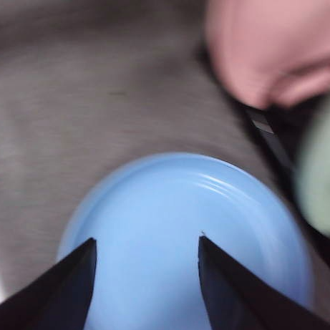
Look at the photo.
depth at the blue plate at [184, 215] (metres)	0.28
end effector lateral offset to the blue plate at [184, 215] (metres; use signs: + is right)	0.03
